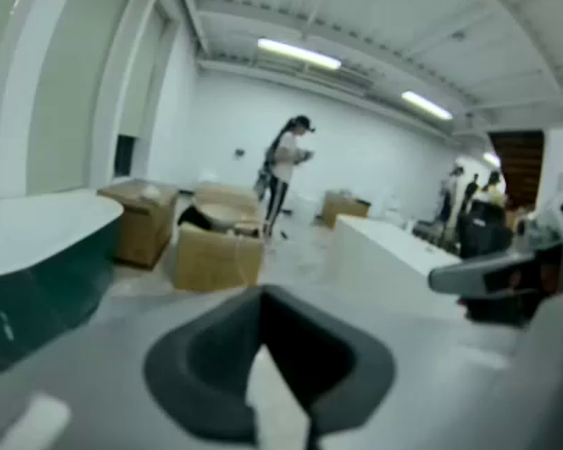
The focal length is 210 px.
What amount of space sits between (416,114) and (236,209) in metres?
4.615

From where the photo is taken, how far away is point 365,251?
164.7cm

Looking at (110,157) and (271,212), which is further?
(271,212)

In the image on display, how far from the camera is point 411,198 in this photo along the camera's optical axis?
15.457 ft

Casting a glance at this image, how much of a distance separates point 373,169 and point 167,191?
13.590 ft

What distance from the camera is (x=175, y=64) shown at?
2.032m

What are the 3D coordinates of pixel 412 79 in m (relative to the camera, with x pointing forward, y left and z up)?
(2.441, -2.068, 2.097)

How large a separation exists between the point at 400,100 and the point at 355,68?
1416mm

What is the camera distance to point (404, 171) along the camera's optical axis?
4.466 metres

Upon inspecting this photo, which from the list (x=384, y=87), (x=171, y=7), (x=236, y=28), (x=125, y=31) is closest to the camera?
(x=125, y=31)

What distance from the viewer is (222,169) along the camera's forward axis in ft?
12.327

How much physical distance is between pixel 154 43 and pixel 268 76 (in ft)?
6.736

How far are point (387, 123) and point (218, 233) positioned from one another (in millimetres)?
4538

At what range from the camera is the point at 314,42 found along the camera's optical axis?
2232 millimetres

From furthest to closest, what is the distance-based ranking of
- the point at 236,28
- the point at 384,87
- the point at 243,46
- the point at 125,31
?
the point at 384,87 → the point at 243,46 → the point at 236,28 → the point at 125,31

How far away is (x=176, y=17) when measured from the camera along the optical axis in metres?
1.589

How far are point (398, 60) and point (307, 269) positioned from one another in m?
3.103

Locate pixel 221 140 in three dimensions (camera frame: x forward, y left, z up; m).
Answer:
(3.581, 1.128, 1.574)

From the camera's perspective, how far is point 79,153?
1142 millimetres

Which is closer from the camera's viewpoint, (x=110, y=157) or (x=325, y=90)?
(x=110, y=157)

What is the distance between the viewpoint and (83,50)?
751mm

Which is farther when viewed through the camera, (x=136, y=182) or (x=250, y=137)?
(x=250, y=137)

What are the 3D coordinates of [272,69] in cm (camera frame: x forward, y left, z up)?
(301.3, 10.9, 269.5)
